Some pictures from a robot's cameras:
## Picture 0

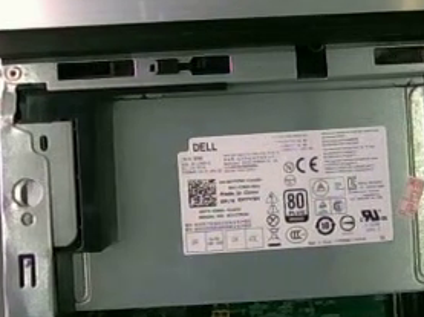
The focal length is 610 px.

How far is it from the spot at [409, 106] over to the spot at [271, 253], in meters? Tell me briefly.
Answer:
Around 0.074 m, point to point.
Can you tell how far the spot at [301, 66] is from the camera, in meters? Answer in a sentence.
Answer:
The spot at [301, 66] sits about 0.214 m away.
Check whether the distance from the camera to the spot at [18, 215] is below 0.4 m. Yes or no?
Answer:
Yes.
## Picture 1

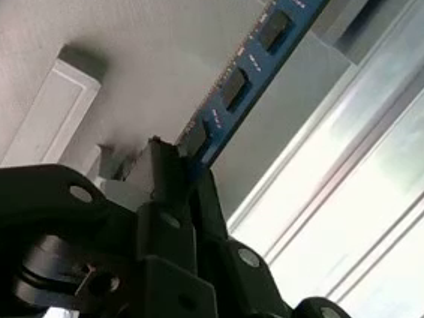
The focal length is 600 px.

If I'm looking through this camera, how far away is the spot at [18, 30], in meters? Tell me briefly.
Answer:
Approximately 0.201 m.
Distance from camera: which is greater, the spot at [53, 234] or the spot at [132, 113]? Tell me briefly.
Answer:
The spot at [132, 113], I'd say.
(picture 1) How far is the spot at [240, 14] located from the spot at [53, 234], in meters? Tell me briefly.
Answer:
Close to 0.126 m.
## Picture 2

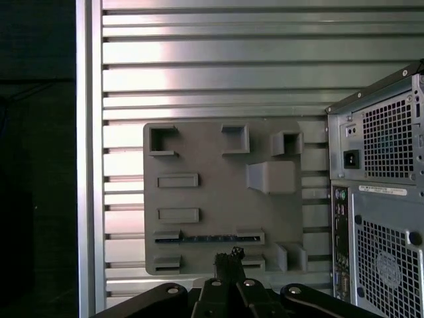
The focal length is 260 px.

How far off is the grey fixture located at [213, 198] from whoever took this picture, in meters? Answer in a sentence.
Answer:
Its depth is about 0.360 m.
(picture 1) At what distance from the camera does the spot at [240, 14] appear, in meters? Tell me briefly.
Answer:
About 0.208 m.
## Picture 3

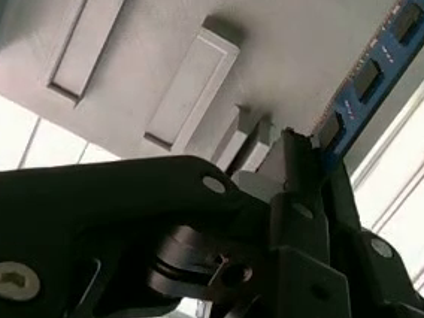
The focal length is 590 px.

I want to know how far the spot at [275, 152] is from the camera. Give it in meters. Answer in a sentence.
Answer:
The depth is 0.161 m.
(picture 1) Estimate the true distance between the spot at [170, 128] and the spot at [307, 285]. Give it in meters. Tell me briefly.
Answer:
Best guess: 0.099 m.
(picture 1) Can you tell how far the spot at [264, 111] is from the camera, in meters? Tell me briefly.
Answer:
0.223 m or so.
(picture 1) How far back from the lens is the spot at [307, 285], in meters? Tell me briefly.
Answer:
0.267 m or so.
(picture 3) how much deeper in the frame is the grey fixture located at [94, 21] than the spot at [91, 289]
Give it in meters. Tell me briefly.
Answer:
0.139 m.
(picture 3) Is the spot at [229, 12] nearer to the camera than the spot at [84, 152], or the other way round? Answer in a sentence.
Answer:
I'd say the spot at [229, 12].
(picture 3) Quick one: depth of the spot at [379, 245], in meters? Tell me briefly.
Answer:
Estimated at 0.130 m.
